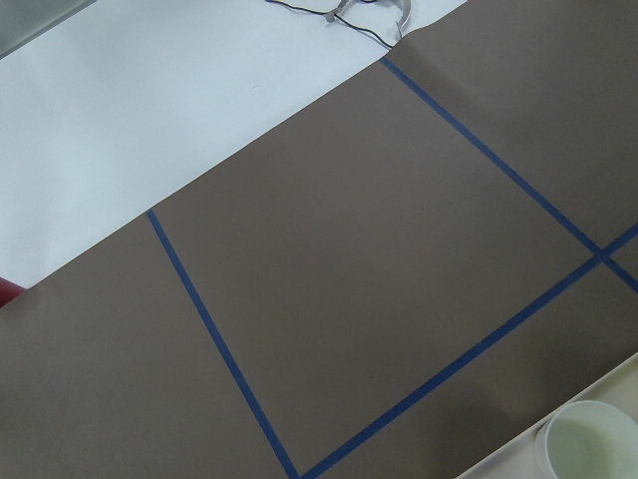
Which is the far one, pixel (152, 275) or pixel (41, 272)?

pixel (41, 272)

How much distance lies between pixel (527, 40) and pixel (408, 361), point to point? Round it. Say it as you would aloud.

forty-seven centimetres

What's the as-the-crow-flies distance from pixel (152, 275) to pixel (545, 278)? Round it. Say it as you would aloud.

forty-seven centimetres

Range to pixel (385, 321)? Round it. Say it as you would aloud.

fifty-one centimetres

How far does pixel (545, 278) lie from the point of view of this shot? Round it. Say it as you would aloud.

fifty centimetres

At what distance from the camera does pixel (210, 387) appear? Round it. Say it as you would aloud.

fifty-two centimetres

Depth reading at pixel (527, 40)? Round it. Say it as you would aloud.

sixty-four centimetres

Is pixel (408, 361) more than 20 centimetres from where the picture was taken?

yes

